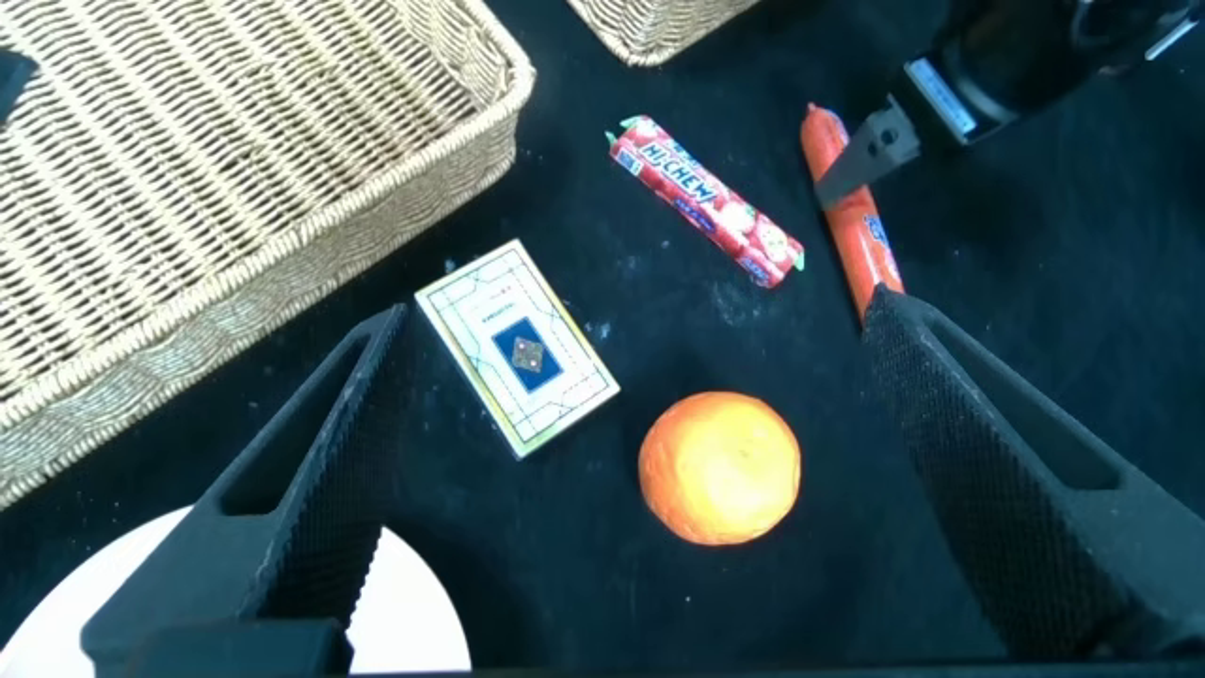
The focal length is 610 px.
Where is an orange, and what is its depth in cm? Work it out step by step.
Position in the image: (722, 471)
Endpoints: (641, 468), (801, 468)
Size in pixels = 801 - 641 = 160 px
Actual size ≈ 7.0 cm
Distance = focal length × actual size / size in pixels = 610 × 7.0 / 160 = 26.7 cm
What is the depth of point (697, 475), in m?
0.254
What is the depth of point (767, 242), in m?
0.345
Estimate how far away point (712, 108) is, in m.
0.388
